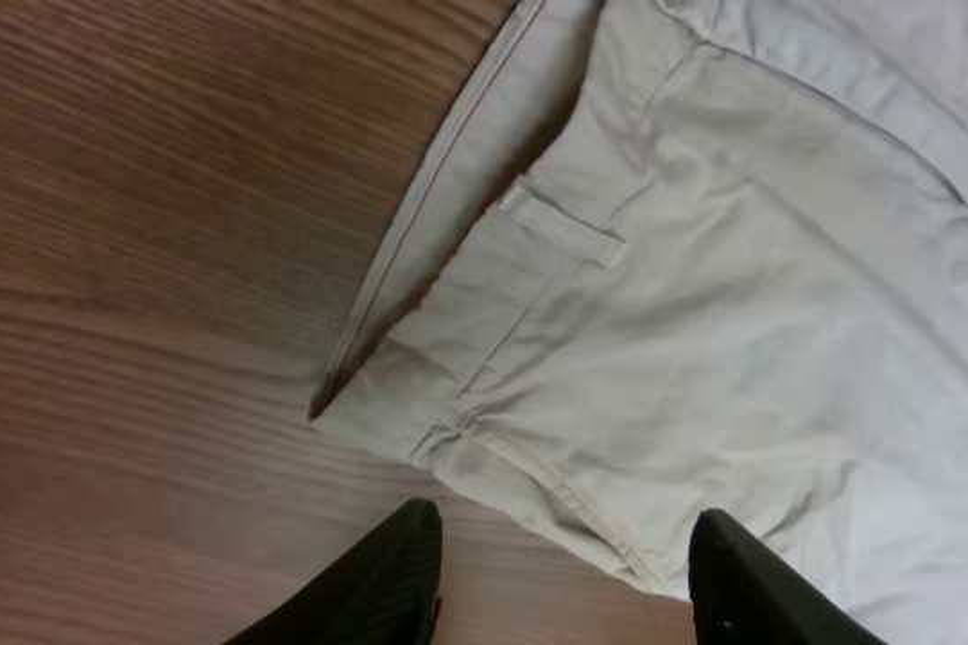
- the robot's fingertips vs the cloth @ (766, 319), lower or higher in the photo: Lower.
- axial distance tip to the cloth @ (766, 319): 17.1 centimeters.
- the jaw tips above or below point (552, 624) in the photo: Above.
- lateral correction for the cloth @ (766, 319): Right.
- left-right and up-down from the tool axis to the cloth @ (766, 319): 9.1 centimeters to the right, 4.4 centimeters down.
